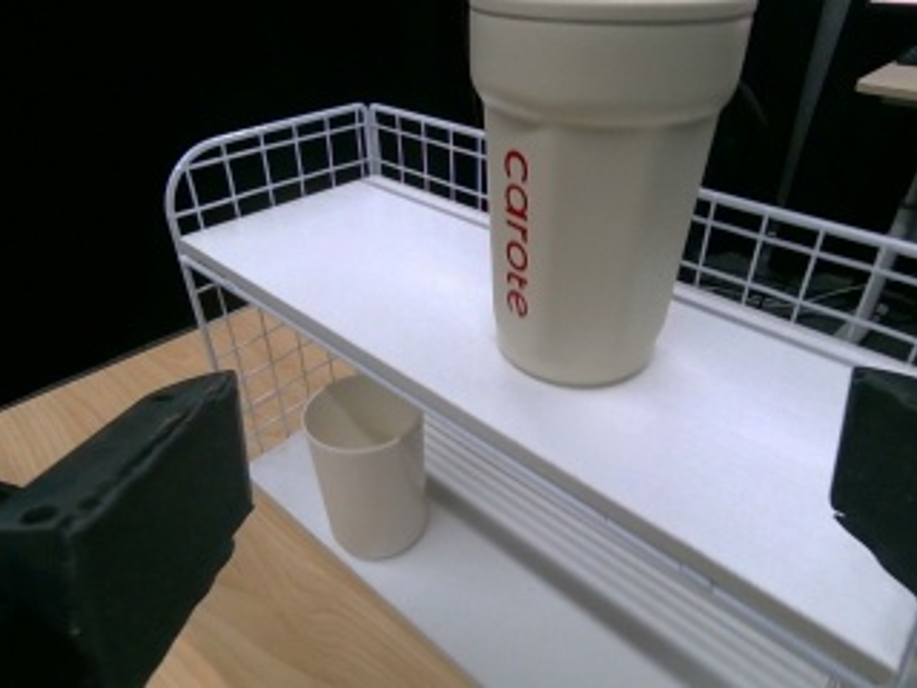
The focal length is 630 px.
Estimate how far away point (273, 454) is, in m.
0.482
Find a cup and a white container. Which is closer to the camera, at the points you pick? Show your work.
Cup: pixel (365, 425), depth ≈ 41.6 cm
White container: pixel (603, 75), depth ≈ 16.8 cm
Comparison: 16.8 < 41.6
Closer: white container
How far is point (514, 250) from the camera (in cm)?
21.8
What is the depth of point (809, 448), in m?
0.218
